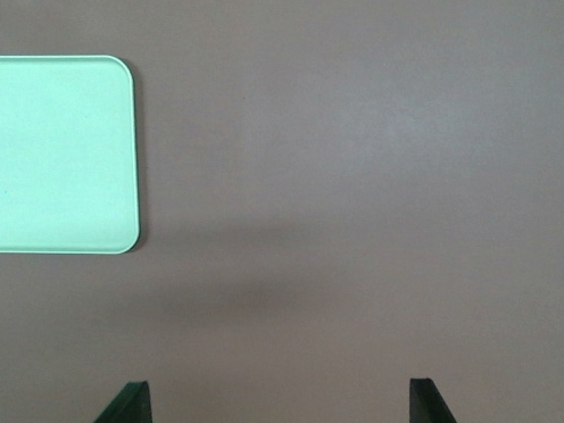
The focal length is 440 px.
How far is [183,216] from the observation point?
2.035 ft

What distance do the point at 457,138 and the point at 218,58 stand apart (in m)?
0.334

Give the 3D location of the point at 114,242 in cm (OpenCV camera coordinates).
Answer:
(-23.4, 4.4, 62.9)

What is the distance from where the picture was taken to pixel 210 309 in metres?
0.629

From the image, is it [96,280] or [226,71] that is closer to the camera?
[226,71]

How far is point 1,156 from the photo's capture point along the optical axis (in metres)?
0.630

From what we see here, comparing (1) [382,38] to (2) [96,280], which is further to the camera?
(2) [96,280]

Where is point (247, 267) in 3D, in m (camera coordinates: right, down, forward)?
(-0.048, 0.079, 0.618)

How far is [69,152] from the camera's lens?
62.2 cm

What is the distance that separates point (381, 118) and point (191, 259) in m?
0.324

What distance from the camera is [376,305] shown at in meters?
0.605

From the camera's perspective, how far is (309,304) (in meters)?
0.614

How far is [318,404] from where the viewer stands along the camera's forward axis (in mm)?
627

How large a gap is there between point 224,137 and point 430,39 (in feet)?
0.981

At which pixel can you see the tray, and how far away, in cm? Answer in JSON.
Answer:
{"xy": [34, 155], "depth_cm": 62.7}

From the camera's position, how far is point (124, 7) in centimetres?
60.0

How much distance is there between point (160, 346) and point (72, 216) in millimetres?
222
